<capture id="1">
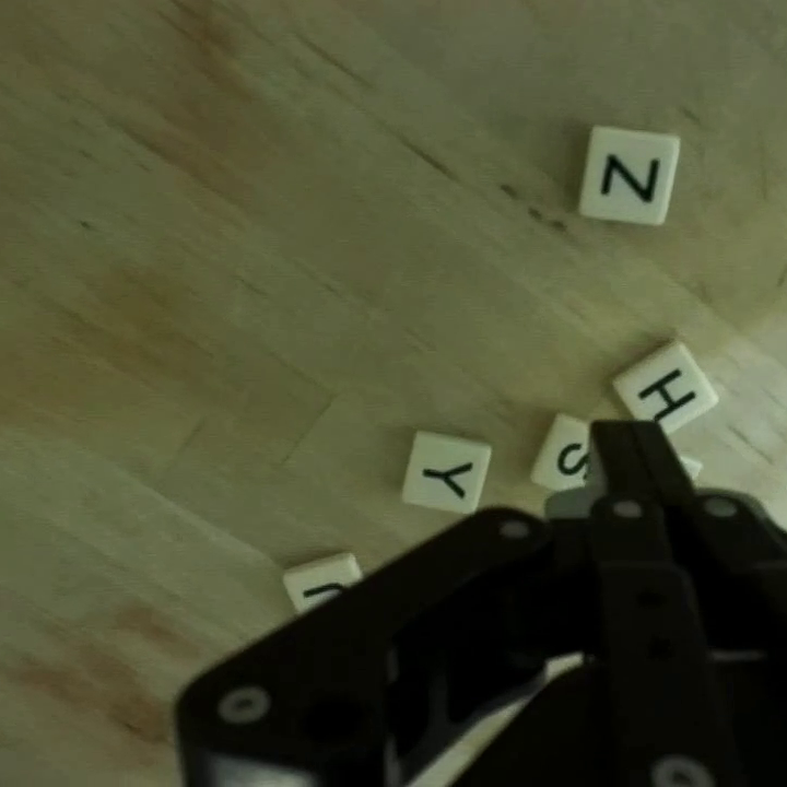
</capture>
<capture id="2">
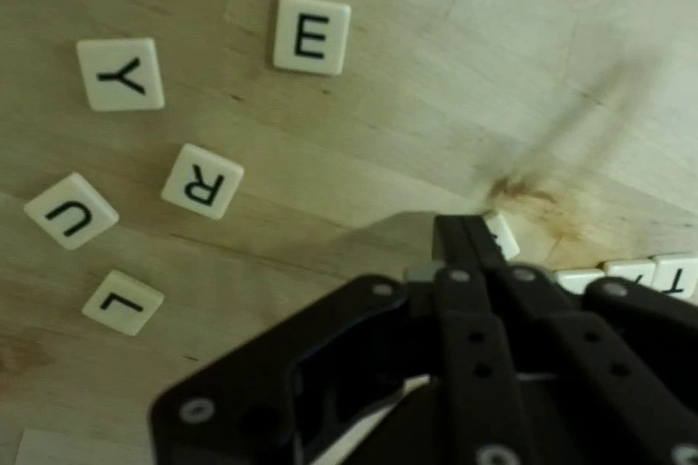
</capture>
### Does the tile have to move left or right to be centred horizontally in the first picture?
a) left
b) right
a

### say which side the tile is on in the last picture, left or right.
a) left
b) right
a

